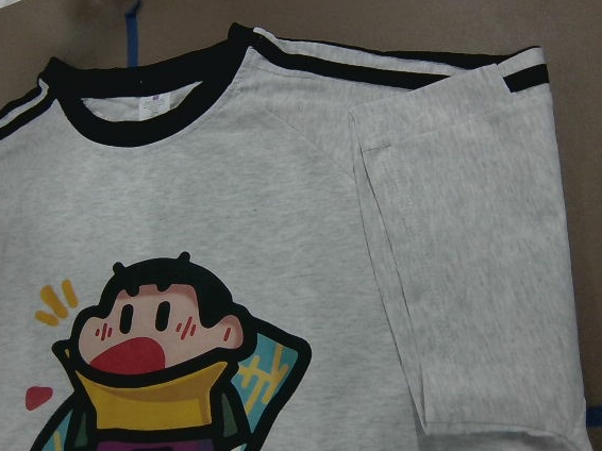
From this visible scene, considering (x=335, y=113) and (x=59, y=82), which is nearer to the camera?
(x=335, y=113)

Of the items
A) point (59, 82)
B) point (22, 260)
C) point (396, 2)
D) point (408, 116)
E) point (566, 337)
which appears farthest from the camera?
point (59, 82)

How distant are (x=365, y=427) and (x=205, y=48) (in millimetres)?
296

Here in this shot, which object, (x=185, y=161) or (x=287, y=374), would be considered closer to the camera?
(x=287, y=374)

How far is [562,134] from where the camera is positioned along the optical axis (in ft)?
0.981

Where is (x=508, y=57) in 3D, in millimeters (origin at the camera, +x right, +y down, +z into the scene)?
(135, -109, 317)

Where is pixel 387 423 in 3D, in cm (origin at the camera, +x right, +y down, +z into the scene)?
(4.9, 11.2, 28.1)

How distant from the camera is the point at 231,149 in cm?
35.5

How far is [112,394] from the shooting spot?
33.1 centimetres

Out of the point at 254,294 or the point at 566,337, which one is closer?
the point at 566,337

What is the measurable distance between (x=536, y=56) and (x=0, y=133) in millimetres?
420

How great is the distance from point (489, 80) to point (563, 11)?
0.073m

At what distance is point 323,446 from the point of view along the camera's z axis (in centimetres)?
28.7

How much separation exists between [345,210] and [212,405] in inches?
5.89

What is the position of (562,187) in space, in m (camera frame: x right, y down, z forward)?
(0.151, -0.022, 0.285)

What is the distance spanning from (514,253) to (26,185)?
0.367 meters

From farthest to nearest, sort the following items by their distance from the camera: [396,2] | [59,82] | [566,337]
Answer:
1. [59,82]
2. [396,2]
3. [566,337]

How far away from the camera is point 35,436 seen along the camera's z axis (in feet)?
1.109

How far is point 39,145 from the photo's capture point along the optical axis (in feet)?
1.323

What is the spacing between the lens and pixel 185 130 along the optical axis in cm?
36.9

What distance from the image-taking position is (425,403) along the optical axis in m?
0.264

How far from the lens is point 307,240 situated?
0.321 metres

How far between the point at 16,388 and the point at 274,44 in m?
0.312
